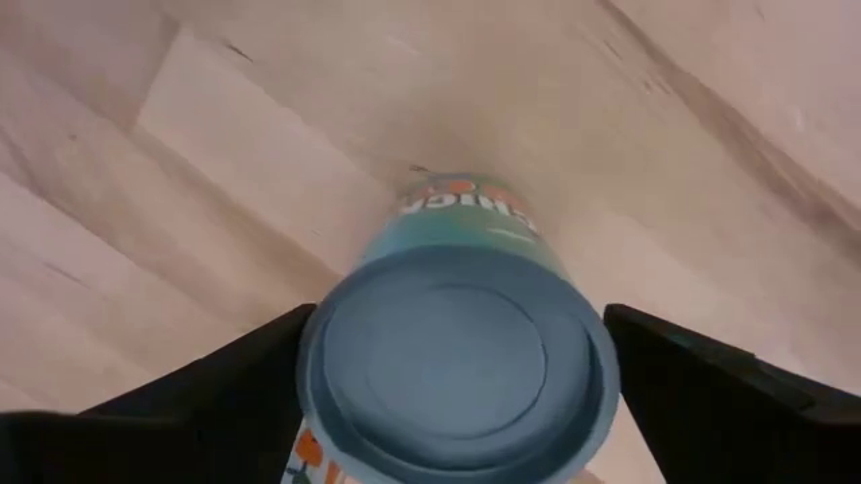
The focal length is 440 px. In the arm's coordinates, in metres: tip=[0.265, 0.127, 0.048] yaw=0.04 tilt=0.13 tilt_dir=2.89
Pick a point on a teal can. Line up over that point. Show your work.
Teal can: at (464, 355)
Going straight down, the gripper lands at: (469, 319)
Offset right in the image ≈ 0.000 m
Offset up in the image ≈ 0.001 m
Image right, in the arm's axes = (cos(yaw), sin(yaw)) = (cos(0.04), sin(0.04)) = (0.999, 0.040)
Image up, in the arm's axes = (-sin(yaw), cos(yaw)) = (-0.040, 0.999)
Move = offset right × image right + offset up × image up = 0.000 × (0.999, 0.040) + 0.001 × (-0.040, 0.999) = (0.000, 0.001) m
Target = tip + move = (0.265, 0.127) + (0.000, 0.001) = (0.265, 0.128) m
Length of the move = √(0.000² + 0.001²) = 0.001 m
Already lined up (within 0.02 m)? 0.001 < 0.02, so yes
